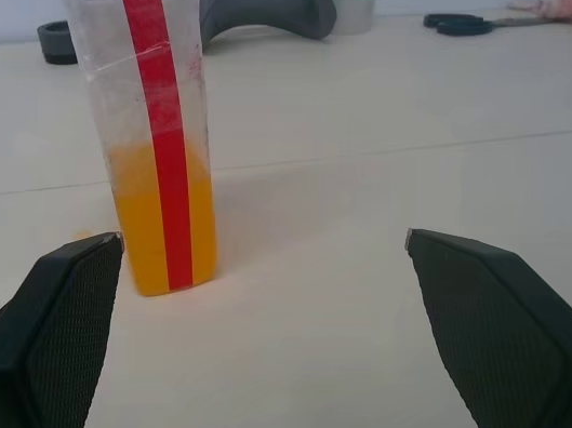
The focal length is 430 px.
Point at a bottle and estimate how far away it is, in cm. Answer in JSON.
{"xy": [130, 0], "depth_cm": 13.4}
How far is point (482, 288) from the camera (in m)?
0.074
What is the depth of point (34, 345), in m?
0.060
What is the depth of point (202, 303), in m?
0.203
